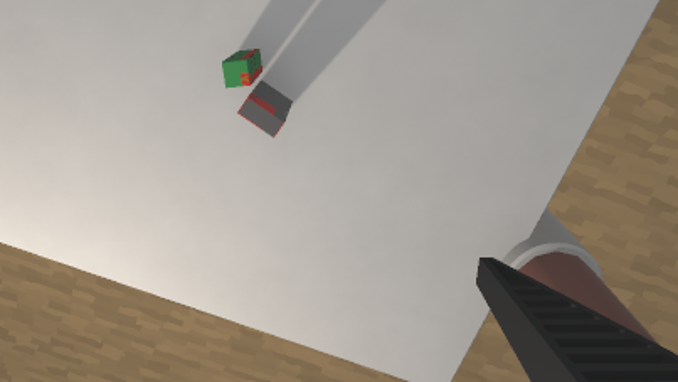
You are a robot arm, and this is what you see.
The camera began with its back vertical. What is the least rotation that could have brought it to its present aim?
approximately 68 degrees
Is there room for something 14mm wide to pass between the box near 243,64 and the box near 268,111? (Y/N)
N
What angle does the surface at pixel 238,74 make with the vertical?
approximately 90 degrees
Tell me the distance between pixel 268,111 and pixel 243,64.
approximately 40mm
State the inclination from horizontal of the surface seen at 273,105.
approximately 89 degrees
